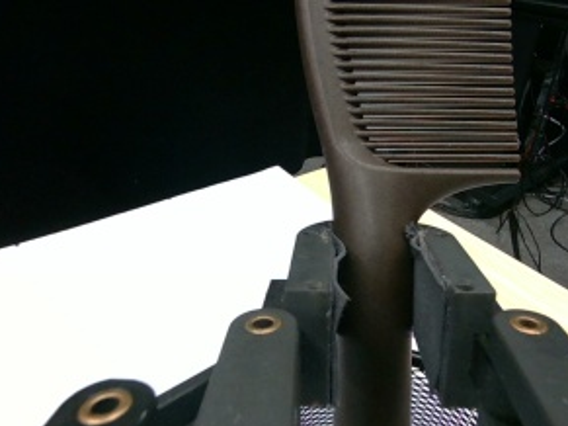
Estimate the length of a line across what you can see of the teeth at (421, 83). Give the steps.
Real size ≈ 4.2 cm
Edge pixels: (342, 85), (511, 81)
Size in pixels = √((511 − 342)² + (85 − 81)²) = 169 px
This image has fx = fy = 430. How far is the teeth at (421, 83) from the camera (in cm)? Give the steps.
Depth = focal length × real size ÷ size in pixels = 430 × 4.2 ÷ 169 = 10.7 cm
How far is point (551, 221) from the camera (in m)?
1.539
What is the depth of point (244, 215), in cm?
38.6
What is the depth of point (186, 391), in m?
0.067
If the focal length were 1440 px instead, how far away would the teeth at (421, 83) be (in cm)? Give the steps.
Depth = focal length × real size ÷ size in pixels = 1440 × 4.2 ÷ 169 = 35.8 cm
